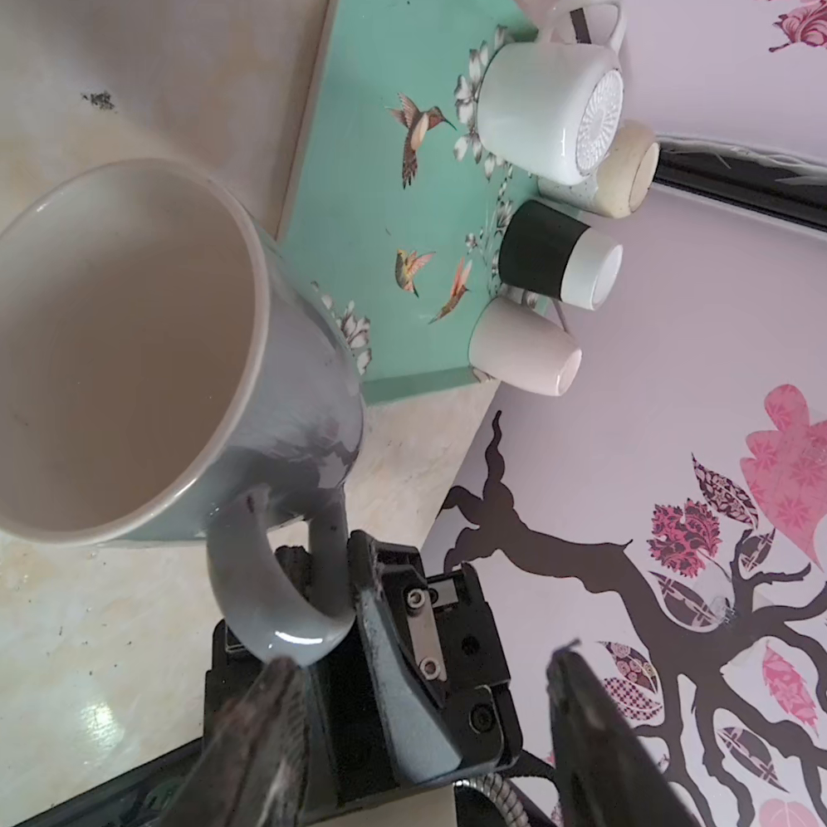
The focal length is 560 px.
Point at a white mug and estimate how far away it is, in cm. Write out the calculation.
Location: (547, 119)
Edge pixels: (490, 64), (621, 96)
Span in pixels = √((621 - 490)² + (96 - 64)²) = 135 px
Physical span ≈ 10.3 cm
Depth = focal length · physical span / span in pixels = 560 · 10.3 / 135 = 42.7 cm
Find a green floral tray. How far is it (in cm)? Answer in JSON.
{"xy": [403, 202], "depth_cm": 42.2}
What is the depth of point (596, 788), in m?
0.074
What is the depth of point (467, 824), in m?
0.214
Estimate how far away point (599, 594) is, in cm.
70.9
